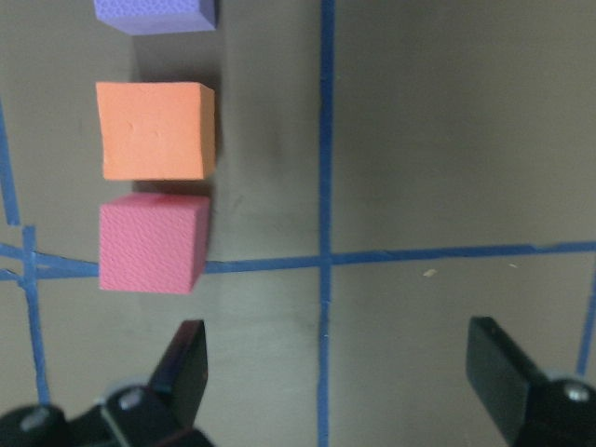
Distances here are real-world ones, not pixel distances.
What distance is there between the spot at pixel (255, 110) and the spot at pixel (77, 331)? Write numbers in words.
twenty-three centimetres

Estimate how far from the lens the spot at pixel (259, 386) is. Write numbers in words.
thirty-eight centimetres

Does the spot at pixel (550, 46) fall at a range of less than 10 centimetres from the camera? (Y/N)
N

How far back from the lens is the spot at pixel (255, 110)? Write numbers in words.
thirty-two centimetres

Depth of the spot at pixel (397, 109) from the viewer? Write numbers in words.
thirty-three centimetres

Estimate, in the real 3D scene, the distance from the spot at pixel (397, 109) to the spot at pixel (550, 46). Write numbers in words.
twelve centimetres

From the camera, how far is the spot at pixel (77, 331)? Write numbers in words.
thirty-five centimetres

How far away from the viewer does the spot at pixel (419, 239) sit? Write numbers in words.
thirty-five centimetres

